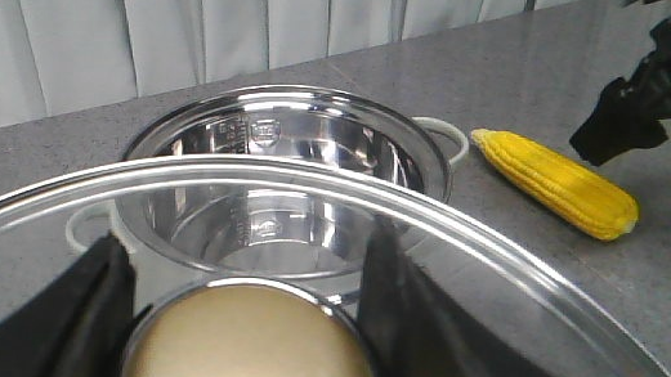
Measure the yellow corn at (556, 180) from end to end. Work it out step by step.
True span ≈ 17.9 cm
Opposite edges: (476, 129), (631, 228)
Span in the image = √((631 - 476)² + (228 - 129)²) = 184 px
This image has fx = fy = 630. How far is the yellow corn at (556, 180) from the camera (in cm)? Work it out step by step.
Distance from the camera = focal length × true span / span in the image = 630 × 17.9 / 184 = 61.3 cm
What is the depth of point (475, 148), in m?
0.700
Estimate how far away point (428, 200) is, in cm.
19.2
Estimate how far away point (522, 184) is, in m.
0.611
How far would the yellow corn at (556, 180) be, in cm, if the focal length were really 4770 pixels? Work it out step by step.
Distance from the camera = focal length × true span / span in the image = 4770 × 17.9 / 184 = 464.0 cm
